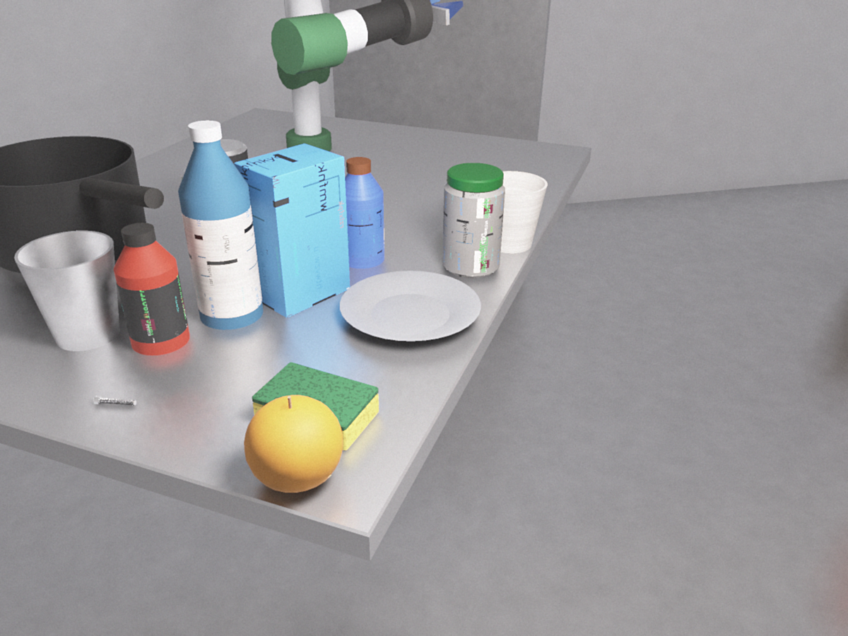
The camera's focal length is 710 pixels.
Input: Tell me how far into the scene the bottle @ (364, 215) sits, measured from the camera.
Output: 0.87 m
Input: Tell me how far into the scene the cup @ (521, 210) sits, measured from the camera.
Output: 0.91 m
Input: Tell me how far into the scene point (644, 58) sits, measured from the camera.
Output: 3.25 m
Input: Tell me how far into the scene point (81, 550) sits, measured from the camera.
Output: 1.66 m
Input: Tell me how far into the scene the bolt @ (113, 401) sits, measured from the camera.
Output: 0.66 m
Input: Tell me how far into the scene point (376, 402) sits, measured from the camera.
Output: 0.65 m
